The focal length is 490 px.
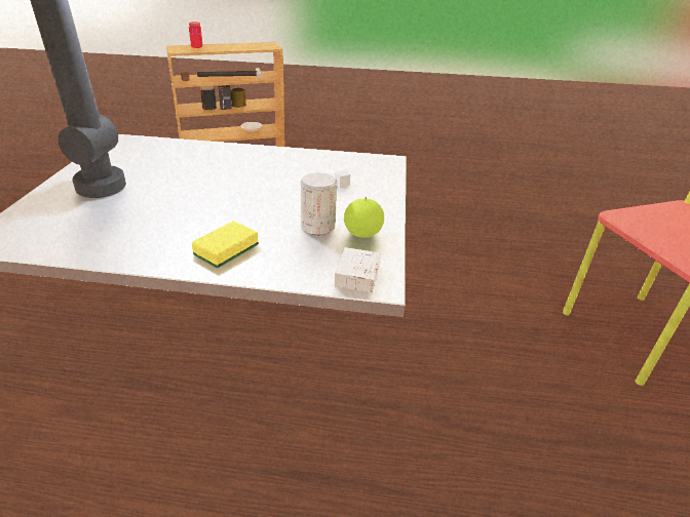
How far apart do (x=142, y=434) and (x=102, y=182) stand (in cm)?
80.8

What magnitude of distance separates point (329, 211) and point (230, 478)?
0.862 metres

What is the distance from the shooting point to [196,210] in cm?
107.7

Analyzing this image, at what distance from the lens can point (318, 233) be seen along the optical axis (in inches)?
39.79

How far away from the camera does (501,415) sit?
63.77 inches

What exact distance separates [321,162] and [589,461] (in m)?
1.176

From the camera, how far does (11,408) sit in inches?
59.71

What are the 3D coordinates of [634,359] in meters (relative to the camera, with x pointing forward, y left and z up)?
(1.871, -1.055, -0.370)

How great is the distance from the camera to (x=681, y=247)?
164.9cm

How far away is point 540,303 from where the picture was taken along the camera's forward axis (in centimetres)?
211.7

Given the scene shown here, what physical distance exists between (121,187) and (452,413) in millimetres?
1196

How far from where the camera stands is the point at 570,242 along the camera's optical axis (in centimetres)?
253.5

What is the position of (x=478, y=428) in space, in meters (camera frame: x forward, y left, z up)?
(1.574, -0.417, -0.532)

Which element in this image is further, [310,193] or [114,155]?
[114,155]

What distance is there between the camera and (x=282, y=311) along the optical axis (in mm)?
1980

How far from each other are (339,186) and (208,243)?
403 mm

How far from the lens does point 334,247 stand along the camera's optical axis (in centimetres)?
98.2

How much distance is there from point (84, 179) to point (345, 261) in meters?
0.660

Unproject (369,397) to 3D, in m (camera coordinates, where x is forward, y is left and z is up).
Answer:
(1.647, -0.078, -0.461)
